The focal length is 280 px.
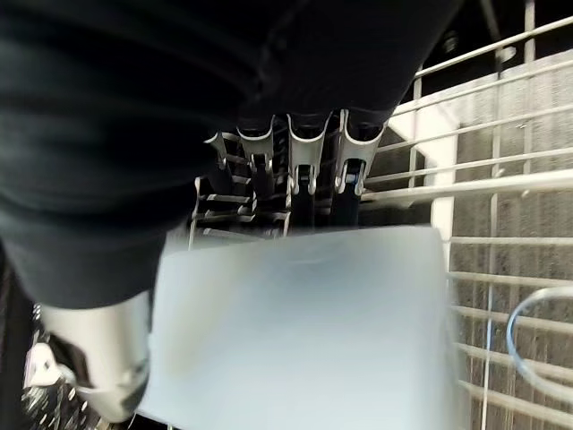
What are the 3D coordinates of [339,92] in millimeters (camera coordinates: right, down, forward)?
(18, -37, 75)

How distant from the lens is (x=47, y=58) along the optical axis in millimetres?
37

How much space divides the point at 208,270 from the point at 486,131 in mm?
187

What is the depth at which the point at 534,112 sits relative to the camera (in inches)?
6.26

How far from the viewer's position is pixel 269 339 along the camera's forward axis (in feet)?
0.394

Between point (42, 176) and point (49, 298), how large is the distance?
30 mm

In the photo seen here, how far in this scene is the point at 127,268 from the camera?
0.218ft

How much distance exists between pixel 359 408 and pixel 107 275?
9.7 centimetres

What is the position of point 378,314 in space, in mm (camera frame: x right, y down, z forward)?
(42, 34, 112)

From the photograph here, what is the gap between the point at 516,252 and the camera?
0.520ft

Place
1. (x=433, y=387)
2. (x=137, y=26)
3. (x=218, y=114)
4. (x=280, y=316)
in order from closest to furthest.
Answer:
(x=137, y=26) < (x=218, y=114) < (x=433, y=387) < (x=280, y=316)

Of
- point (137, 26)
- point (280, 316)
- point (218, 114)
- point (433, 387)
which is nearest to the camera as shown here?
point (137, 26)

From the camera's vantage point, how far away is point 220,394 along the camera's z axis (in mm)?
117

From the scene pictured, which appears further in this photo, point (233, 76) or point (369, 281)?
point (369, 281)

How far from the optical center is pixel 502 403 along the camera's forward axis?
164mm

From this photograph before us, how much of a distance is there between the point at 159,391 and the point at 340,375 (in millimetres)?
75

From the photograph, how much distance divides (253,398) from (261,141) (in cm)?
10.2

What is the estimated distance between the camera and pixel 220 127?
6.6 centimetres

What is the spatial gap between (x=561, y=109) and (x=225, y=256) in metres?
0.198

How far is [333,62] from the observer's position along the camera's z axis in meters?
0.064

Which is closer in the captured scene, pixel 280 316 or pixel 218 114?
pixel 218 114

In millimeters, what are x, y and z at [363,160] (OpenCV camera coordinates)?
(37, -29, 117)
